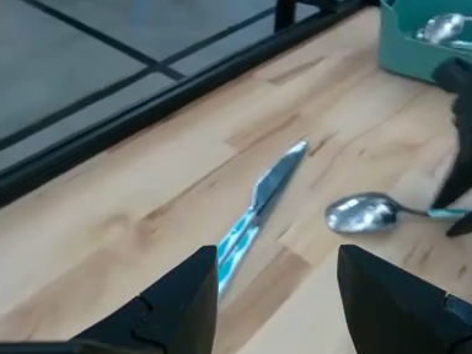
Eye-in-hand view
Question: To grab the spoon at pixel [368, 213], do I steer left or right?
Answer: Right.

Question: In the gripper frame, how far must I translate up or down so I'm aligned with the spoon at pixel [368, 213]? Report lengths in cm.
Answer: Down 6.8 centimetres.

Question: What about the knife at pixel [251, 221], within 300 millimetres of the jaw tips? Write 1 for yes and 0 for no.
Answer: 1

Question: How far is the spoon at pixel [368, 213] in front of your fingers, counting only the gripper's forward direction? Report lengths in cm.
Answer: 20.0 centimetres.

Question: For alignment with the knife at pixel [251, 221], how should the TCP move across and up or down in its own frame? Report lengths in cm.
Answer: Left 0.4 centimetres and down 7.4 centimetres.

